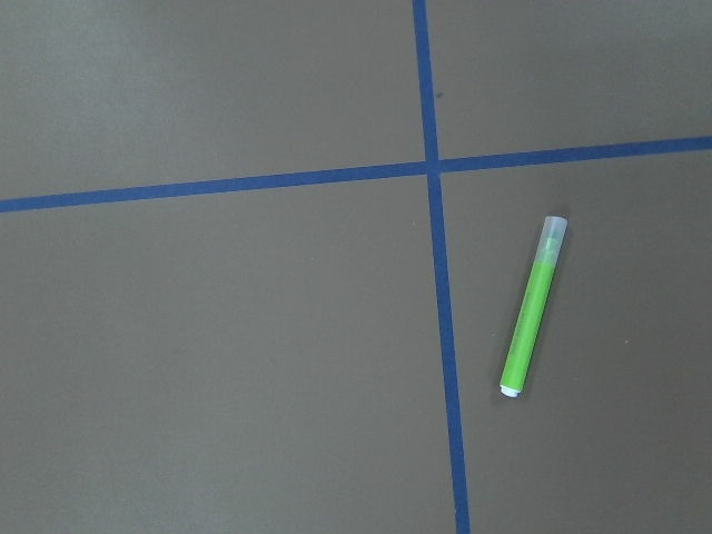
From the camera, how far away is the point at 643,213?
0.383m

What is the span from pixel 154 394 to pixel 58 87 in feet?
0.852

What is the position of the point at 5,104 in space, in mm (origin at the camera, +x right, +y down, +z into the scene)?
(-287, -135, 420)

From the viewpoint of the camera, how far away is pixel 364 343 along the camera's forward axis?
392mm

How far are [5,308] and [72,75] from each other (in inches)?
7.71

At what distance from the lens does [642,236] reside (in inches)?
15.05

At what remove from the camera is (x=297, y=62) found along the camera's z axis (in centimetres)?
40.6

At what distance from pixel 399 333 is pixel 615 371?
0.526ft

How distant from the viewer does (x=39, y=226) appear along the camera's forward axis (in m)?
0.412

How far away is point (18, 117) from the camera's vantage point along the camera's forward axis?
0.418m

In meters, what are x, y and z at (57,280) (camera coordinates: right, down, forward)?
(-0.237, 0.009, 0.409)

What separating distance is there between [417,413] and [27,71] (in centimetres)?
41.6

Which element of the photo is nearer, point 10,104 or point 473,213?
point 473,213

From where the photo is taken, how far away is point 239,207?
403mm

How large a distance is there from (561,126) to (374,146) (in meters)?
0.142

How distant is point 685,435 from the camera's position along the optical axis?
1.226 ft

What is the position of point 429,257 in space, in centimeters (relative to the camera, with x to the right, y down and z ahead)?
(5.6, -0.9, 39.2)

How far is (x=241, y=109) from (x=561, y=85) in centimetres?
24.6

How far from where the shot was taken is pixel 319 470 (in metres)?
0.389

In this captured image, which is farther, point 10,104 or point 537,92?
point 10,104
